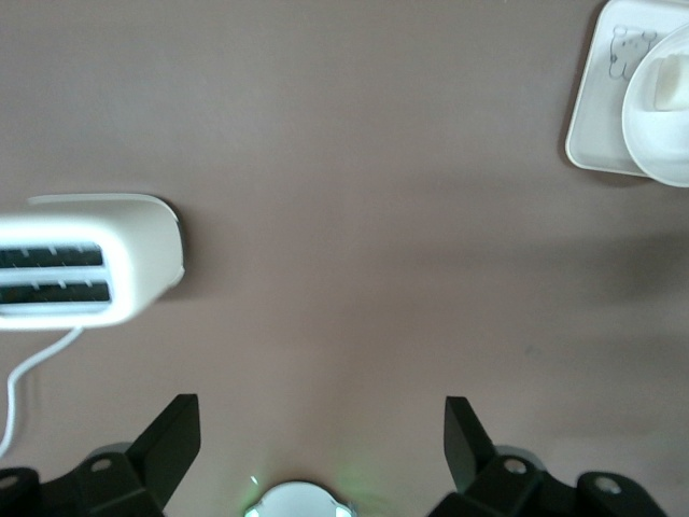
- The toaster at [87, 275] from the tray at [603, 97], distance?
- about 27.3in
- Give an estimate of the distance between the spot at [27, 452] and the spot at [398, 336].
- about 25.7in
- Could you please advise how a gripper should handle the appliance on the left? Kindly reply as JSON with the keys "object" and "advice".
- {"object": "white toaster", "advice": "Grip the outer body gently, keep out of the slots, avoid pulling the cord, and make sure it is cool and unplugged before moving it."}
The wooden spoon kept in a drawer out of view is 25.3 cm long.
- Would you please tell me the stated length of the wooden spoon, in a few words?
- 25.3 cm
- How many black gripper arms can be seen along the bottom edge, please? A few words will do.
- Two gripper arms.
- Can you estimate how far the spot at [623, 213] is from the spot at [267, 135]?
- about 21.1in
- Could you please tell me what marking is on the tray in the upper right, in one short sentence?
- It has a simple line drawing of a cartoon animal that looks like a bear.
